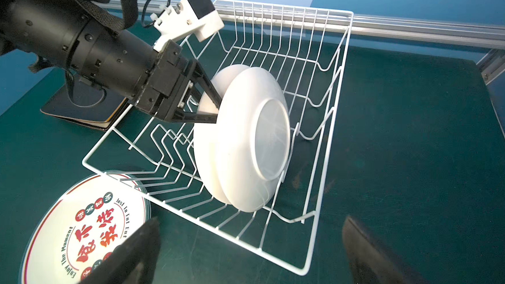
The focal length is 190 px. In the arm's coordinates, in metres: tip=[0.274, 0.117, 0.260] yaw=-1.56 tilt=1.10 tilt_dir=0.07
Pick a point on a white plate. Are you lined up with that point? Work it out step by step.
White plate: pixel (252, 119)
Where the gripper would land, going straight down: (263, 252)
Error right in the image ≈ -0.003 m
Error up in the image ≈ 0.127 m
Image right, in the arm's axes = (cos(yaw), sin(yaw)) = (cos(-1.56), sin(-1.56)) = (0.011, -1.000)
Image up, in the arm's axes = (-sin(yaw), cos(yaw)) = (1.000, 0.011)
Move = error right × image right + error up × image up = -0.003 × (0.011, -1.000) + 0.127 × (1.000, 0.011) = (0.127, 0.004) m
Goal = tip + move = (0.274, 0.117) + (0.127, 0.004) = (0.401, 0.121) m
Distance to move = √(0.127² + 0.004²) = 0.127 m
Lined up (within 0.02 m)? 0.127 ≥ 0.02, so no
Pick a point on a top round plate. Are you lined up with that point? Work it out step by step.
Top round plate: pixel (97, 215)
Where the gripper would land, going straight down: (263, 252)
Error right in the image ≈ -0.300 m
Error up in the image ≈ 0.055 m
Image right, in the arm's axes = (cos(yaw), sin(yaw)) = (cos(-1.56), sin(-1.56)) = (0.011, -1.000)
Image up, in the arm's axes = (-sin(yaw), cos(yaw)) = (1.000, 0.011)
Move = error right × image right + error up × image up = -0.300 × (0.011, -1.000) + 0.055 × (1.000, 0.011) = (0.052, 0.301) m
Goal = tip + move = (0.274, 0.117) + (0.052, 0.301) = (0.326, 0.418) m
Distance to move = √(0.052² + 0.301²) = 0.305 m
Lined up (within 0.02 m)? 0.305 ≥ 0.02, so no
